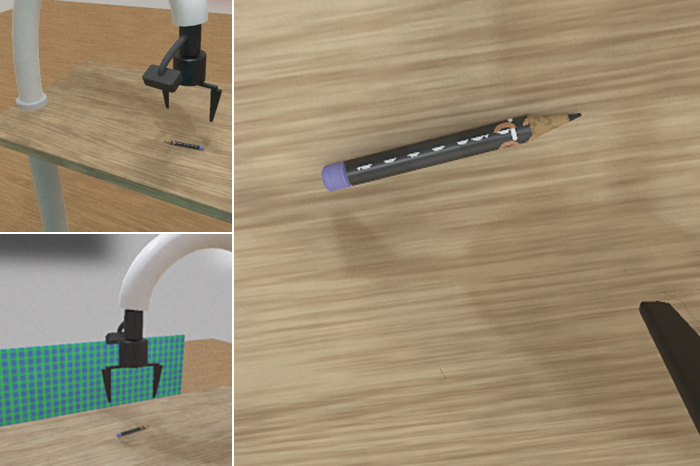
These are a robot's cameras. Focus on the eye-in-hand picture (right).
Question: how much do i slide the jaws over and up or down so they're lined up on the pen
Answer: right by 0.5 cm / up by 0.8 cm

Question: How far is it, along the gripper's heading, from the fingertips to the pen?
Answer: 7.7 cm

